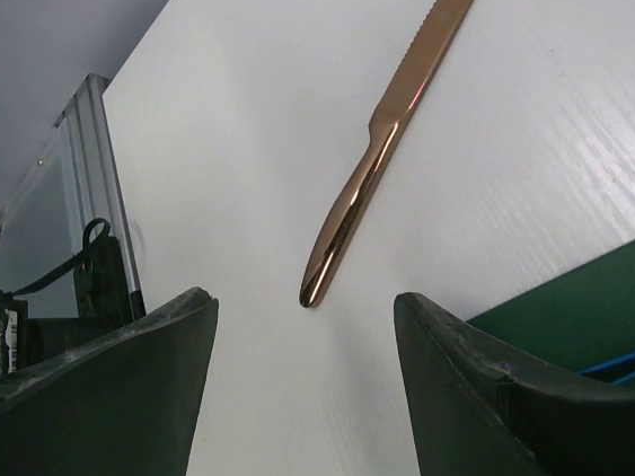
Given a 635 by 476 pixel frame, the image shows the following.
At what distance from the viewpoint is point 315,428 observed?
23.7cm

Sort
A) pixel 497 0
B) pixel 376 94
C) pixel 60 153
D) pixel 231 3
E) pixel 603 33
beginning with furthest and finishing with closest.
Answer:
pixel 60 153, pixel 231 3, pixel 376 94, pixel 497 0, pixel 603 33

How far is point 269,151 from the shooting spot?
285 millimetres

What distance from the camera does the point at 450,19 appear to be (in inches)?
8.56

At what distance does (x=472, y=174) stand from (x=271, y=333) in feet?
0.474

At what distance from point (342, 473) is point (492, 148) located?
0.572 ft

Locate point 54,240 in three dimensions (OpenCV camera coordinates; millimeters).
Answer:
(-282, 3, 467)

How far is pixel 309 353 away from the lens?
24.5 cm

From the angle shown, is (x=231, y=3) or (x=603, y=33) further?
(x=231, y=3)

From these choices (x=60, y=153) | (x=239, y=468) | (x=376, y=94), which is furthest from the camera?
(x=60, y=153)

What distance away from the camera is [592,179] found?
6.79 inches

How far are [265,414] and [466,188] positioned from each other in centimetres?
17.0

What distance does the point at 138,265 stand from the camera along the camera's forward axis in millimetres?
363

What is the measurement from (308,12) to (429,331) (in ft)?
0.790

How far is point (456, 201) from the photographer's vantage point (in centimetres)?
20.5

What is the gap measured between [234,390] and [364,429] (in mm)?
96

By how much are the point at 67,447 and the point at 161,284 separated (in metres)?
0.292

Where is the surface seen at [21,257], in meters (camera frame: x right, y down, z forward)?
(-0.353, 0.024, 0.520)

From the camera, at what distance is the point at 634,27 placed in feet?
0.561

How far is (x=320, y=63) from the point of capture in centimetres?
26.8

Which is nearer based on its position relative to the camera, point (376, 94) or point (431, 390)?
point (431, 390)

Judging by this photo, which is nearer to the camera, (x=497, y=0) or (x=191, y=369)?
(x=191, y=369)

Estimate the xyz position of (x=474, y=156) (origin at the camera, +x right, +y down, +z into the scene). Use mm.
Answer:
(72, -37, 203)
